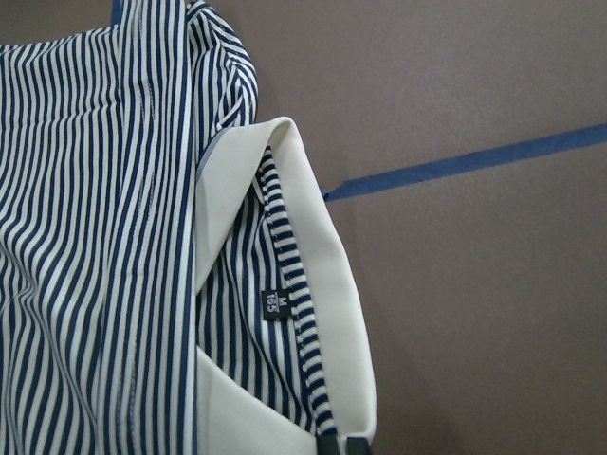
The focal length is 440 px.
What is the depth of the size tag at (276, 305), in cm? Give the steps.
True size ≈ 1.3 cm
Endpoints: (276, 290), (276, 319)
Size in pixels = 319 − 290 = 29 px
Depth = focal length × true size ÷ size in pixels = 440 × 1.3 ÷ 29 = 19.7 cm
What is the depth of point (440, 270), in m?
0.204
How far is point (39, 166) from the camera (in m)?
0.275
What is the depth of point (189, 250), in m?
0.207
